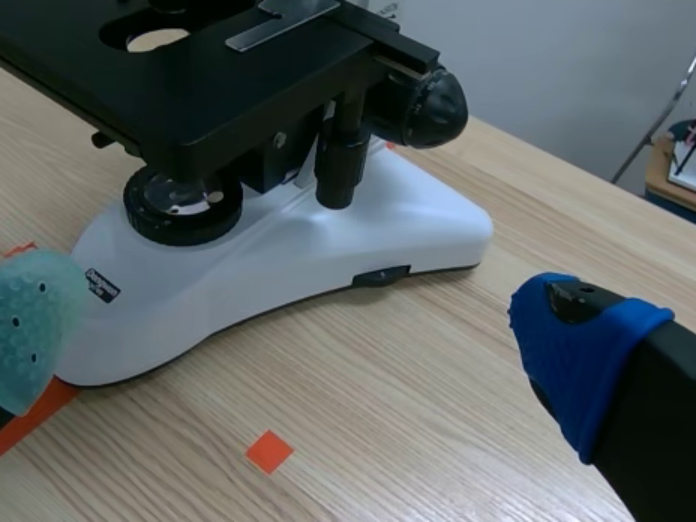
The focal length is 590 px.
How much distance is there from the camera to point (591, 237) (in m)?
0.487

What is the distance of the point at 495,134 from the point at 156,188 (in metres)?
0.364

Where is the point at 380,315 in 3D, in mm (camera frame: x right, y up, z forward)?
(22, -37, 397)

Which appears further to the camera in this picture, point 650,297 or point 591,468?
point 650,297

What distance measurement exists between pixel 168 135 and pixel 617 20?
1323 mm

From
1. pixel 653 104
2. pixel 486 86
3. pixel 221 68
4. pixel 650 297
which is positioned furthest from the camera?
pixel 486 86

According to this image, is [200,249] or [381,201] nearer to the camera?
[200,249]

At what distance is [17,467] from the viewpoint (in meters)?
0.293

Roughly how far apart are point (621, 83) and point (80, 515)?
1.400 meters

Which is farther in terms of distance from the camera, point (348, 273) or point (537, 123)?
point (537, 123)

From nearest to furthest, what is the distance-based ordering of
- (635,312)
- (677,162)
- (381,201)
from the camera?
(635,312) < (381,201) < (677,162)

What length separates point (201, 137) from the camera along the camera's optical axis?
0.200 m

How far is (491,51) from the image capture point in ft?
4.618

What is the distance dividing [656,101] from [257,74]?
1.354 m

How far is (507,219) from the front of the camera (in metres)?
0.488

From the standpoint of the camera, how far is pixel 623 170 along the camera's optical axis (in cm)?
141.3

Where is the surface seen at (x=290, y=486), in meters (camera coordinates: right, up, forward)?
(-0.031, -0.120, 0.308)

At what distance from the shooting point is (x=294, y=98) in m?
0.233

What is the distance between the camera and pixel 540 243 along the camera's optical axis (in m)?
0.472

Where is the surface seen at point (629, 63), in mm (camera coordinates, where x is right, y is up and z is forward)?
(621, 435, 1306)

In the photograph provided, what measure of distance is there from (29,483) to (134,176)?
0.557ft

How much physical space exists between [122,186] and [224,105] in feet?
0.871

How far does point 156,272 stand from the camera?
31.1 cm
